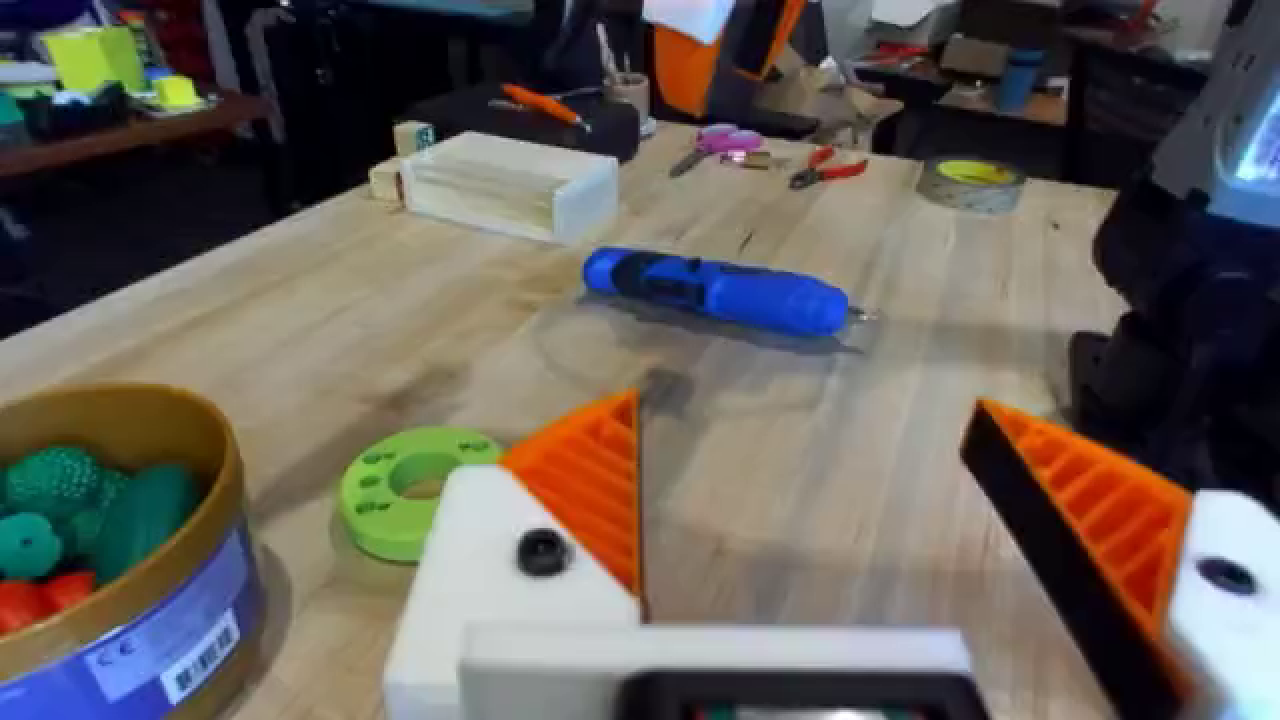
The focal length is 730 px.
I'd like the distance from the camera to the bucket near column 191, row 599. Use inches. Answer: 9.9 inches
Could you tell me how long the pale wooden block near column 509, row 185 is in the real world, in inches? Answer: 8.4 inches
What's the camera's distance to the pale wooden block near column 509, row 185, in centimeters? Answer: 68.7 centimeters
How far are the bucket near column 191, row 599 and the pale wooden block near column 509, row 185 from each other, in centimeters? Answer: 50.4 centimeters
